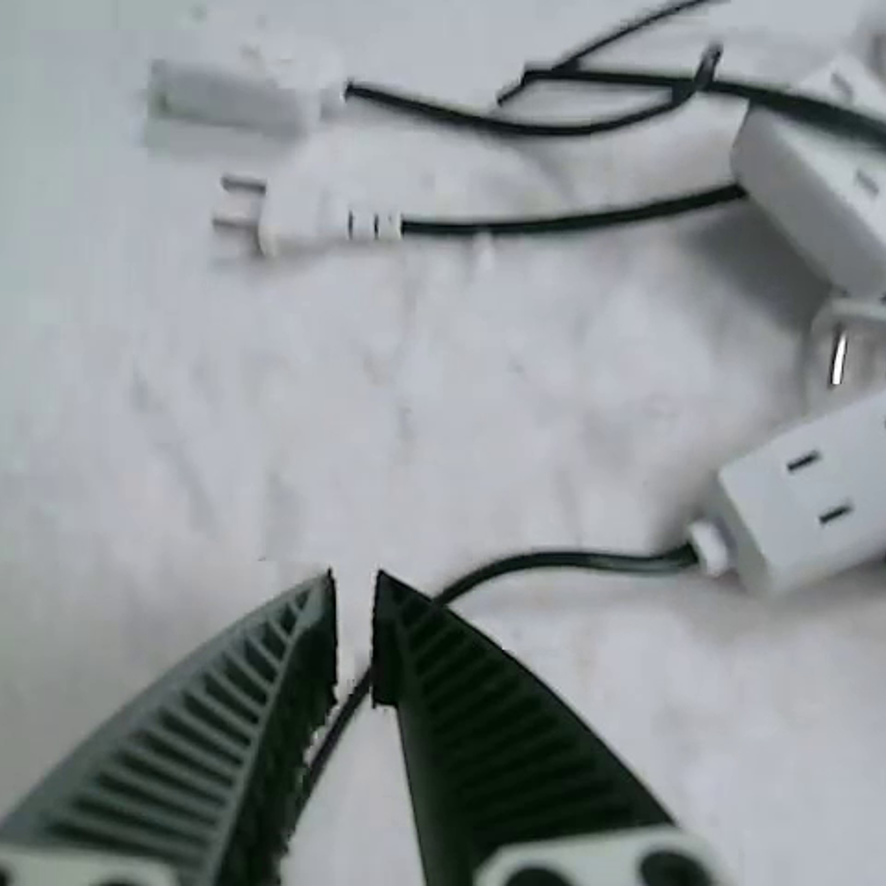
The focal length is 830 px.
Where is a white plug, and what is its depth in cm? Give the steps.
Pixel: (870, 475)
Opposite edges: (798, 425), (862, 562)
Apparent span = sqrt((862 - 798)^2 + (562 - 425)^2) = 151 px
Actual span: about 3.0 cm
Distance from the camera = focal length * actual span / apparent span = 830 * 3.0 / 151 = 16.5 cm
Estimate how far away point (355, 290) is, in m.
0.228
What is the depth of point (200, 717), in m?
0.096
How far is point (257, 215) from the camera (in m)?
0.237
